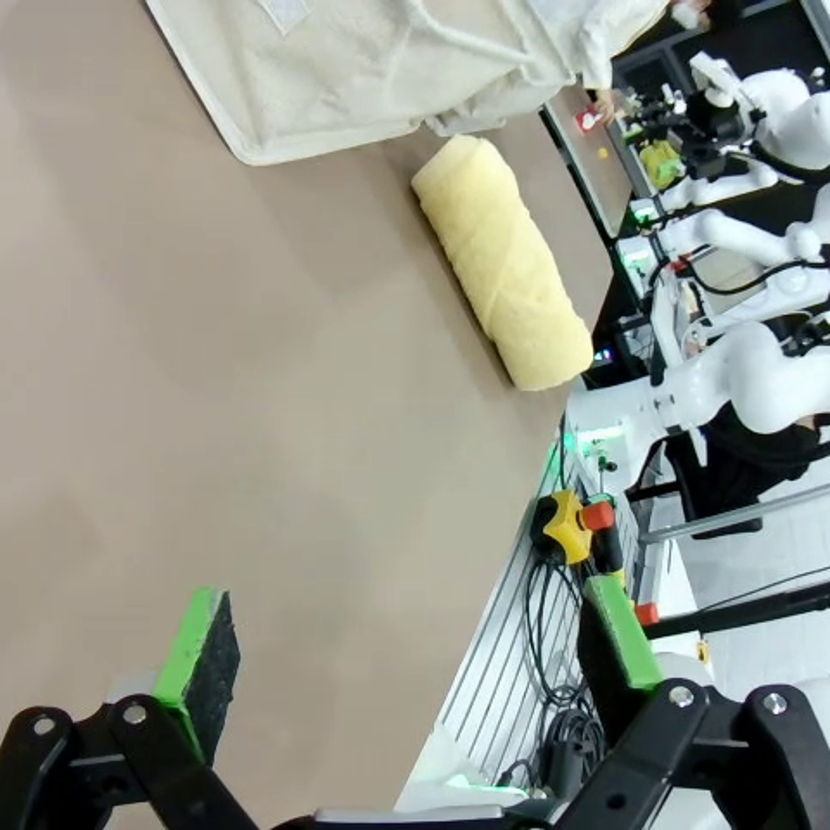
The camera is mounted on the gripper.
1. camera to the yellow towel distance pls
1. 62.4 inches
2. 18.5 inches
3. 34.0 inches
2.
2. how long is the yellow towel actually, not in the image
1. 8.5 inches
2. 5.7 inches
1.
